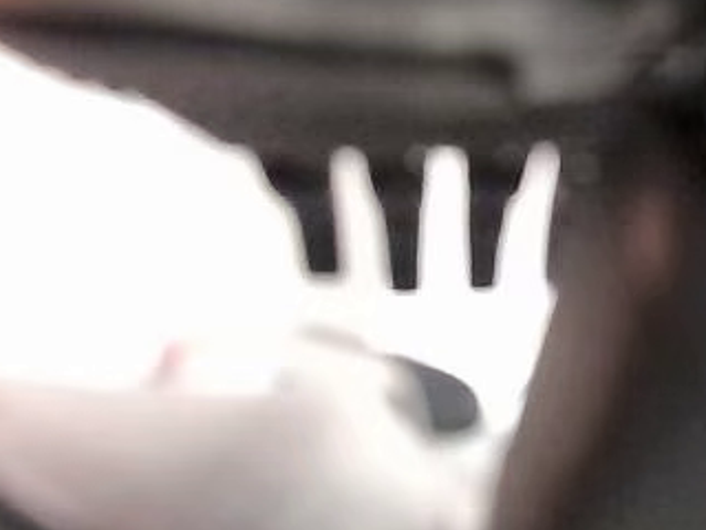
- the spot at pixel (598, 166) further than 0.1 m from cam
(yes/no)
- No
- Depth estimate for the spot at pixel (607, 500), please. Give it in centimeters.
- 6.7 cm
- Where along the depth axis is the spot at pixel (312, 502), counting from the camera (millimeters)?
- 87 mm
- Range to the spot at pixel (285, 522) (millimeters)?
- 78 mm
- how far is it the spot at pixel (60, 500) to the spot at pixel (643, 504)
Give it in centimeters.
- 5.5 cm
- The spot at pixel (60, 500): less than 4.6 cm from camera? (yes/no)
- No
